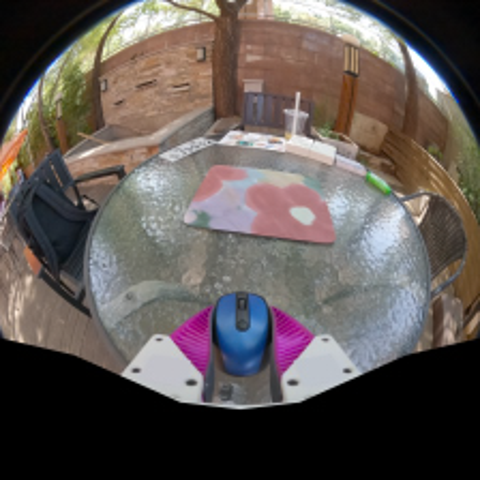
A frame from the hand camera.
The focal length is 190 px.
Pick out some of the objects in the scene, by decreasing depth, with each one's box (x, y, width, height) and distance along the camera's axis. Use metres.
black patio chair: [240, 92, 75, 45], 1.035 m
clear plastic cup: [285, 109, 24, 30], 0.511 m
white box: [285, 135, 28, 21], 0.490 m
white box: [309, 141, 27, 24], 0.476 m
white box: [334, 154, 32, 22], 0.463 m
green marker: [366, 171, 26, 24], 0.425 m
floral mouse pad: [184, 165, 150, 79], 0.334 m

